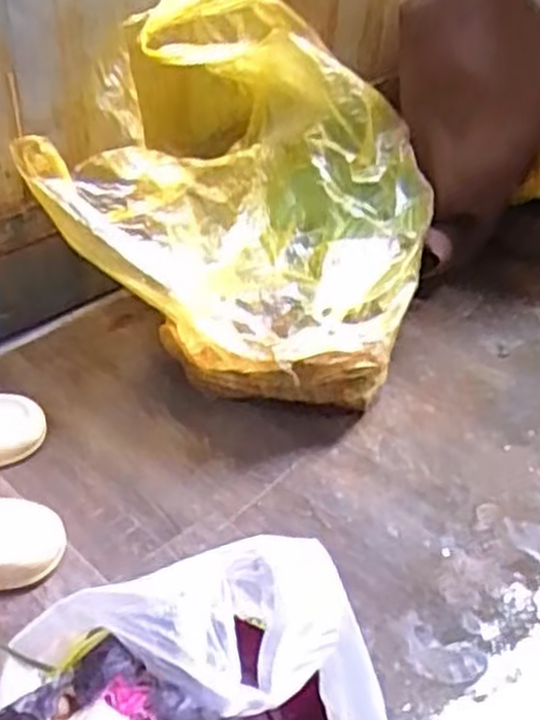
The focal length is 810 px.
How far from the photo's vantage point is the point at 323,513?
75.0 centimetres

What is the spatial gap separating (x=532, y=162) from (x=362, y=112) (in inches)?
9.17

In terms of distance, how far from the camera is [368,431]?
2.775 feet

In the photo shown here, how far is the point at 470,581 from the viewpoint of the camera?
698 mm

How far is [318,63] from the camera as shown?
2.973 feet

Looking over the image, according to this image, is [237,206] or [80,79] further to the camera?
[237,206]

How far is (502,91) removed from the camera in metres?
1.02

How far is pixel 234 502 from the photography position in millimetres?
758

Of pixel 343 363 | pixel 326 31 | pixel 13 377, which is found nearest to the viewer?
pixel 343 363

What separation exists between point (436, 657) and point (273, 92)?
26.09 inches

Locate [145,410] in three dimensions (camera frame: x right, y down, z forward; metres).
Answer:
(-0.131, 0.054, 0.852)

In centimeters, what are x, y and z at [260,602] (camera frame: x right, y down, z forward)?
(-0.7, 17.5, 57.9)

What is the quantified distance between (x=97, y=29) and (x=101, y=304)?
307 millimetres

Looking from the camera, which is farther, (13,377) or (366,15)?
(366,15)

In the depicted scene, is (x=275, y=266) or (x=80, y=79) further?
(x=275, y=266)

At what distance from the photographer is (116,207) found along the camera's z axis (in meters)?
0.80

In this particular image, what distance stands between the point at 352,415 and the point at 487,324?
0.813 feet

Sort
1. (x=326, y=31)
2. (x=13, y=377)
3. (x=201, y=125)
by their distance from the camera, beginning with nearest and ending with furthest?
(x=13, y=377)
(x=201, y=125)
(x=326, y=31)

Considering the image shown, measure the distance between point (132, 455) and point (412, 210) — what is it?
0.44 meters

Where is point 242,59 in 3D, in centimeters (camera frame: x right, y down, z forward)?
(-3.2, -32.7, 92.4)

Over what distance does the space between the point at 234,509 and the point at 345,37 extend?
0.75 meters

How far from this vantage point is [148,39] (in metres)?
0.80

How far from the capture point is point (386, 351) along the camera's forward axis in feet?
2.77
